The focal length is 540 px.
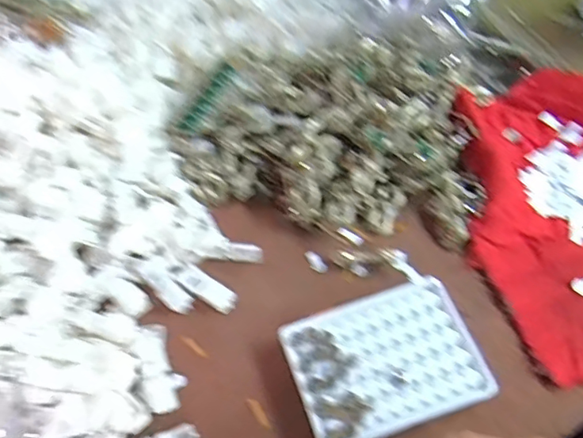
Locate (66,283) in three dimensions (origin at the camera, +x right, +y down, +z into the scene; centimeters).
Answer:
(-19.4, 5.5, 45.2)

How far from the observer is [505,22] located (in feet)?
1.83

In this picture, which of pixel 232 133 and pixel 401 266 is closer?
pixel 401 266

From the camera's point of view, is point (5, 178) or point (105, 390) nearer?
point (105, 390)

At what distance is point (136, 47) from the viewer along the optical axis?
21.39 inches

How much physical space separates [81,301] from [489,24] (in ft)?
1.57

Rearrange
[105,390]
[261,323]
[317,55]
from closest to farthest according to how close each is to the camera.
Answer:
1. [105,390]
2. [261,323]
3. [317,55]

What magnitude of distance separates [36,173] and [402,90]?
356 mm

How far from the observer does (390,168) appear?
0.50 metres

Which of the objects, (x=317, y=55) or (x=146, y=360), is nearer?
(x=146, y=360)

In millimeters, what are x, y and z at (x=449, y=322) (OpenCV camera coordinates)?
(119, 79, 410)

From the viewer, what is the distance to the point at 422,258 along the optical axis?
46.6cm

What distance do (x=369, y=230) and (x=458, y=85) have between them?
0.18 metres

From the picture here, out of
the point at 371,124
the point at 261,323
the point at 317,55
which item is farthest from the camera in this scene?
the point at 317,55

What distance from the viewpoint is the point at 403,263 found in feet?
1.51

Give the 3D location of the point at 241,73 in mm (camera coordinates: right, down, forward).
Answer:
(-49, -142, 525)

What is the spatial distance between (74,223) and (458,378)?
13.30 inches

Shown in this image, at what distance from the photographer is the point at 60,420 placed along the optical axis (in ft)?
1.20

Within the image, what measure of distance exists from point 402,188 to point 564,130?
6.30 inches

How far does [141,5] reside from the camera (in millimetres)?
561

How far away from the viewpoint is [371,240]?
0.47 meters

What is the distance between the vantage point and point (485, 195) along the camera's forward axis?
1.539 feet

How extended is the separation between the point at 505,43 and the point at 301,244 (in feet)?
0.97
